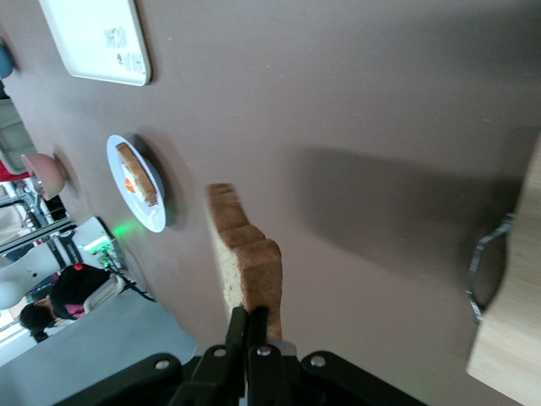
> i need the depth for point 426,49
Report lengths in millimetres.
230 millimetres
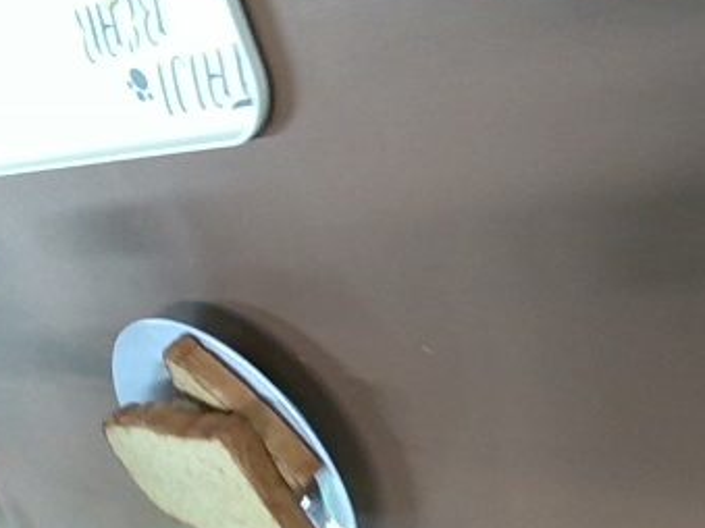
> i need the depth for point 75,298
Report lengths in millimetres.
653 millimetres
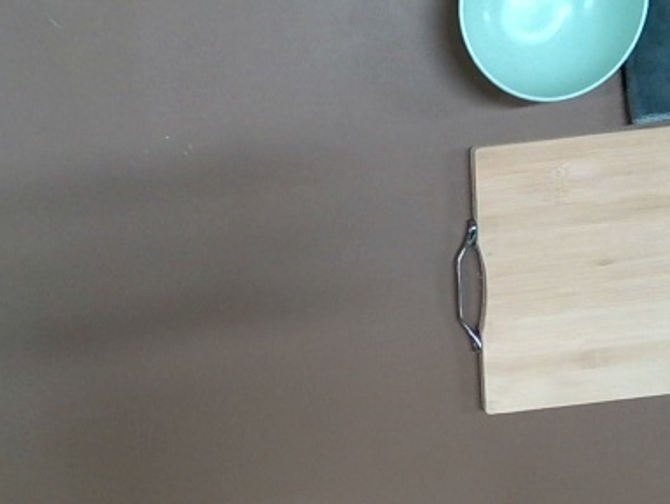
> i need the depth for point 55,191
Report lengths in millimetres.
546 millimetres
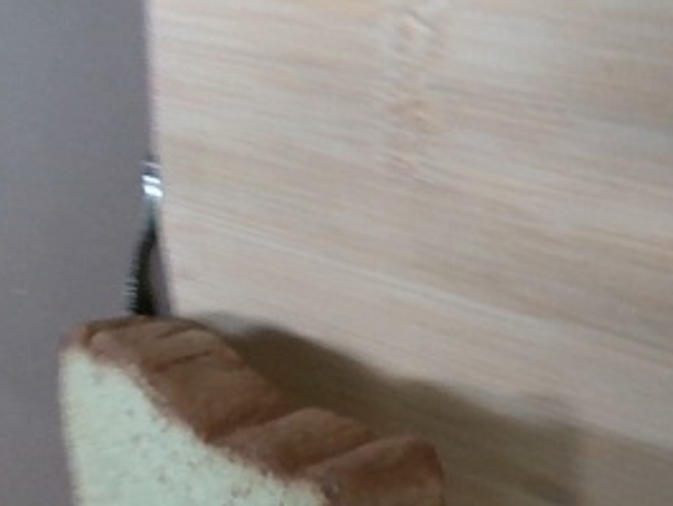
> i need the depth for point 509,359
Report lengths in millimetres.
182 millimetres
